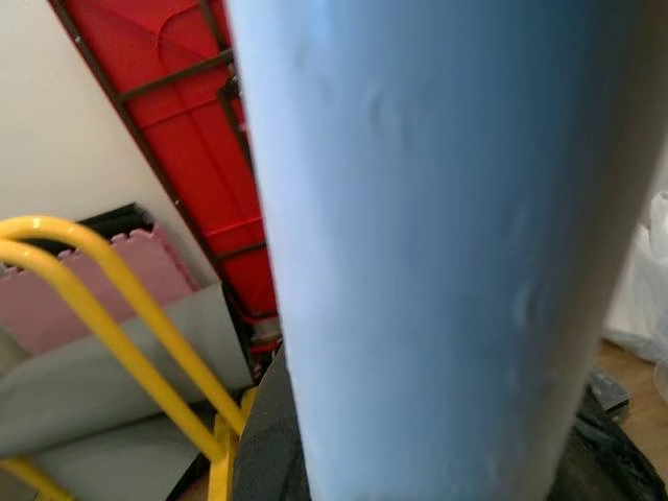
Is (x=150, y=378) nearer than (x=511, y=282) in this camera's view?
No

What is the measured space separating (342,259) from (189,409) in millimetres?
919

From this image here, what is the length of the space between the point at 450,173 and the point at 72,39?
90.4cm

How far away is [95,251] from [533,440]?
2.575 feet

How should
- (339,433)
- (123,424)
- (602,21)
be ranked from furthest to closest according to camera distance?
(123,424) > (339,433) > (602,21)

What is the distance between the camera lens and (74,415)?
2.700 feet

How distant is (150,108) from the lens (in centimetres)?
80.1

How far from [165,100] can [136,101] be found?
5.5cm

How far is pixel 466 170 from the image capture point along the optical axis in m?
0.043

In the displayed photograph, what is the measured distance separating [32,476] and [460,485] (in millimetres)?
1152

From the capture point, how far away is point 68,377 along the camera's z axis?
83.9 centimetres

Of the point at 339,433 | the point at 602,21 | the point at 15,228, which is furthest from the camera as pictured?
the point at 15,228

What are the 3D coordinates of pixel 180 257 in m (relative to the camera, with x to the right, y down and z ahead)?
(-0.353, 0.030, 0.961)

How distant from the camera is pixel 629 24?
41 millimetres

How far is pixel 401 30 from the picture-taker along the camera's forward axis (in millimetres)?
40

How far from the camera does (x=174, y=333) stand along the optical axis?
2.646 feet

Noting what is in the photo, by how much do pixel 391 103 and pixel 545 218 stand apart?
0.022m

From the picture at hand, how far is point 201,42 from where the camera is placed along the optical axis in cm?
75.7

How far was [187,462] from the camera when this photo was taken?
2.889 ft

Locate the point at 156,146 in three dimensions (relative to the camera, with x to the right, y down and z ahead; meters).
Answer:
(-0.353, -0.192, 0.829)

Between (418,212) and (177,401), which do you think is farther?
(177,401)

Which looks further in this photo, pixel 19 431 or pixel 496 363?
pixel 19 431

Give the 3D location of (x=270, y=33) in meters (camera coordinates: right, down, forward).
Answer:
(-0.007, -0.024, 0.048)
